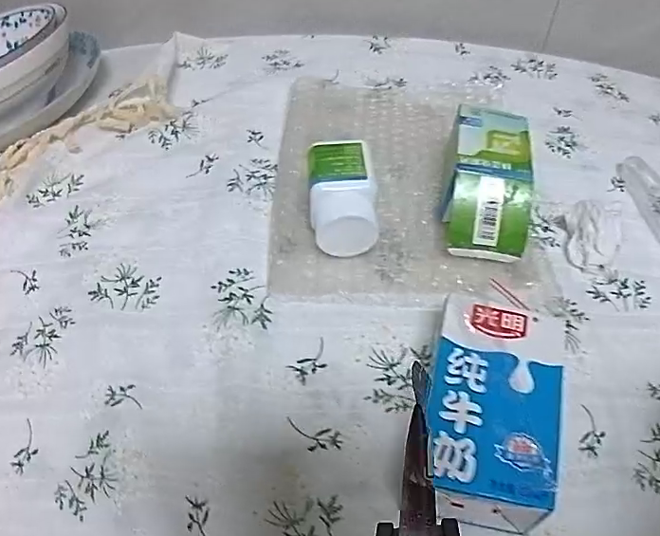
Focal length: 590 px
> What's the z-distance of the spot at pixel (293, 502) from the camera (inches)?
~10.4 inches
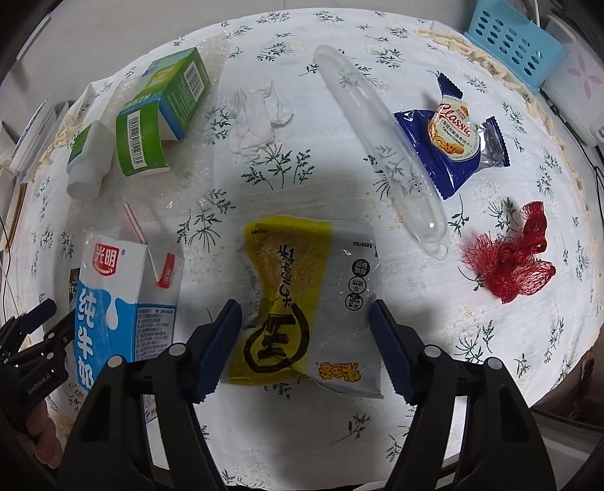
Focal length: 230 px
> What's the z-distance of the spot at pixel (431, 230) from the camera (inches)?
~5.2 inches
